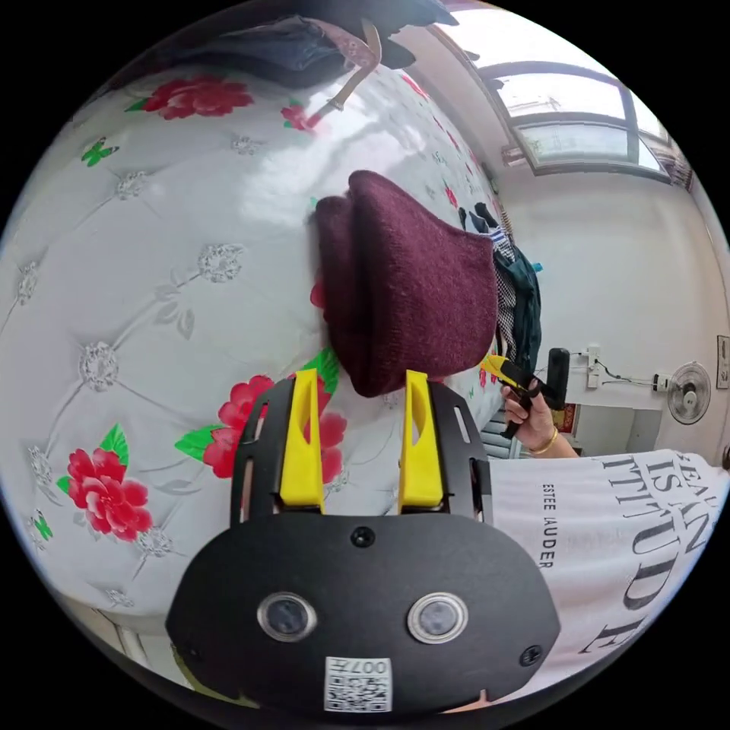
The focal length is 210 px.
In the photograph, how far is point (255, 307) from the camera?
0.502 ft

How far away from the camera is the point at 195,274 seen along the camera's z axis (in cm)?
11.7

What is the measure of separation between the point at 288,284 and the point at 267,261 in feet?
0.093

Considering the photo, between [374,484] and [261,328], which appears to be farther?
[374,484]

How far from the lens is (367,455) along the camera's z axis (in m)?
0.246

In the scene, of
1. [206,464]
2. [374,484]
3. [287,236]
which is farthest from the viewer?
[374,484]

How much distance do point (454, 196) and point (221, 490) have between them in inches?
32.70

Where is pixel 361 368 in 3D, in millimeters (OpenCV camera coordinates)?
(-7, -2, 195)

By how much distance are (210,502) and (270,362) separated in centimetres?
12.8

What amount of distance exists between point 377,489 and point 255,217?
1.090ft

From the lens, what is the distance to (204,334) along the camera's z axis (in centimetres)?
12.6

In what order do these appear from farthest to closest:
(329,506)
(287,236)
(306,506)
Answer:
(329,506)
(287,236)
(306,506)

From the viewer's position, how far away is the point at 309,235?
0.599ft

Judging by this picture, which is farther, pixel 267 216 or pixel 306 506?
pixel 267 216

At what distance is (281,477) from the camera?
0.066 metres

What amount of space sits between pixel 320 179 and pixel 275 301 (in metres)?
0.166

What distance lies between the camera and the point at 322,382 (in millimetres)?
200

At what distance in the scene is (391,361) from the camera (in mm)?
182

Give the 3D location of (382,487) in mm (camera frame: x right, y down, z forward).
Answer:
(18, 159, 266)

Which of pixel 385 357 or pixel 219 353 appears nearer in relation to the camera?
pixel 219 353

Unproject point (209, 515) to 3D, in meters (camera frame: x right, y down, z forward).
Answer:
(-0.130, 0.118, 0.119)

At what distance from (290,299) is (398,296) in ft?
0.309

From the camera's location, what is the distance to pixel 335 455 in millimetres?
213
